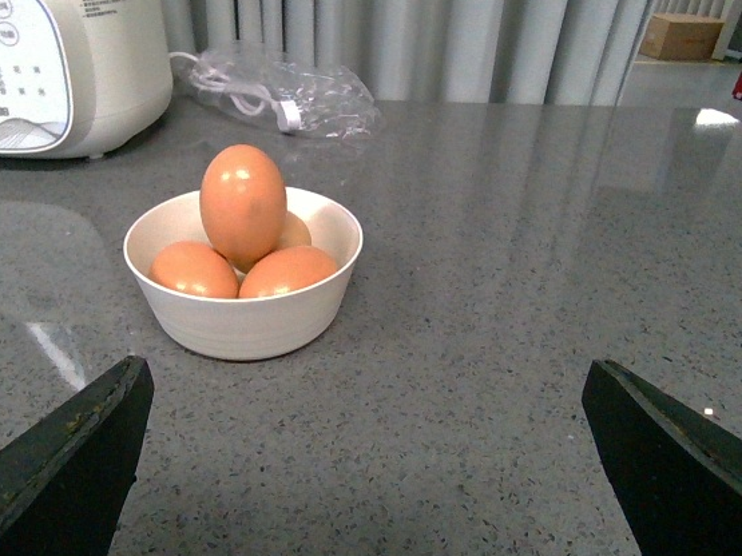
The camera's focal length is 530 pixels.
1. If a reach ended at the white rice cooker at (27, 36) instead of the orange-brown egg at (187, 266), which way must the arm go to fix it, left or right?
right
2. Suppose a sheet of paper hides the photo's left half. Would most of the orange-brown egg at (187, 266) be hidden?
yes
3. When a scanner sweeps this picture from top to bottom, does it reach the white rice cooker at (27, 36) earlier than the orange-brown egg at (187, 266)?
yes
